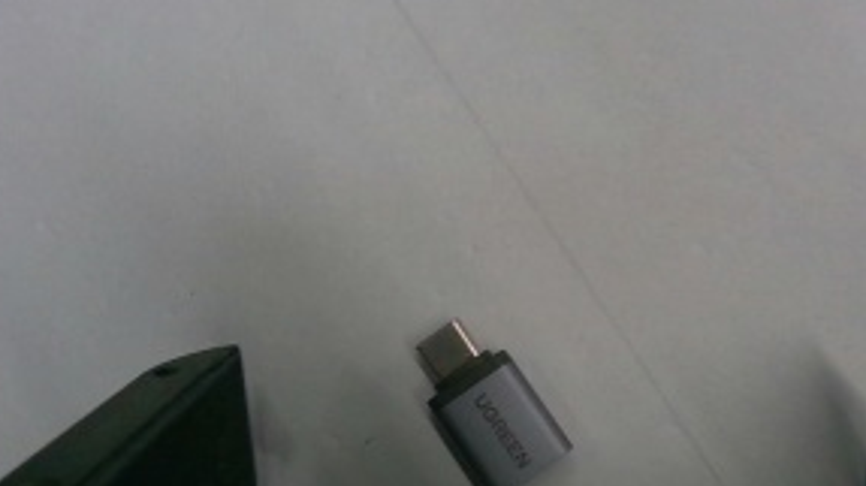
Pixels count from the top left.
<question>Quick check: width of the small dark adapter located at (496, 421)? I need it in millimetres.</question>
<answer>14</answer>
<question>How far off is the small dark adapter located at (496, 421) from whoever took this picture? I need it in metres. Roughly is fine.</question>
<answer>0.10</answer>
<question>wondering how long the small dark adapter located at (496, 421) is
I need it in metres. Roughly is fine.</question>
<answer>0.03</answer>
